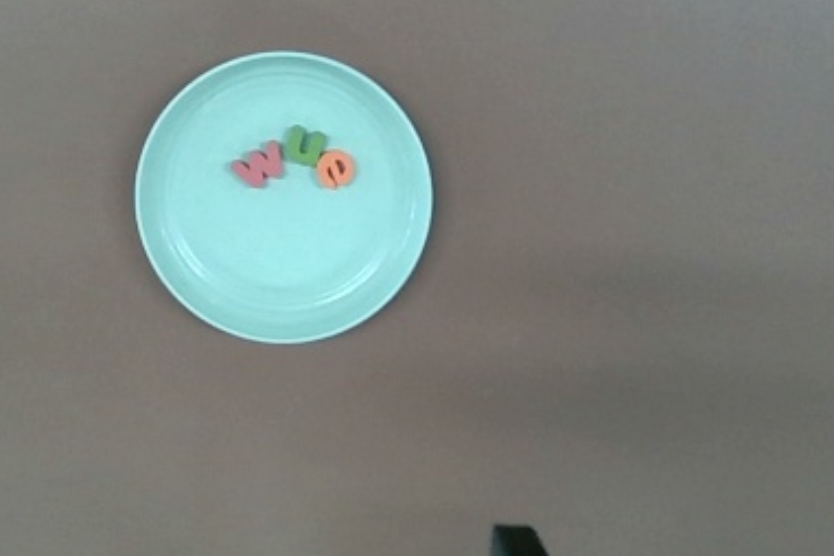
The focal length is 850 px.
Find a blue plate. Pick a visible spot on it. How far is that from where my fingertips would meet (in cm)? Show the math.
Where the fingertips would meet: at (249, 543), depth ≈ 16.4 cm
Blue plate: at (292, 259), depth ≈ 59.7 cm
Ahead = object depth - fingertip depth = 59.7 - 16.4 = 43.3 cm
Right of the fingertips ≈ 0.1 cm
Down from the fingertips ≈ -4.3 cm
Distance = sqrt(ahead^2 + right^2 + down^2) = sqrt(43.3^2 + 0.1^2 + (-4.3)^2) = 43.5 cm
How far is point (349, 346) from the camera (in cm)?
61.7
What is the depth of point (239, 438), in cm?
63.7
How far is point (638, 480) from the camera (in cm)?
63.8
